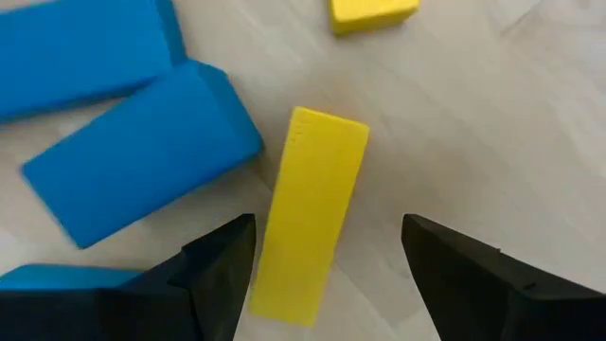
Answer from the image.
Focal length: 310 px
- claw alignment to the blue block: 5.8 cm to the left, 2.7 cm up.
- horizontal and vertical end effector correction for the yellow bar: 0.9 cm to the left, 0.7 cm up.
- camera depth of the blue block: 8.9 cm.
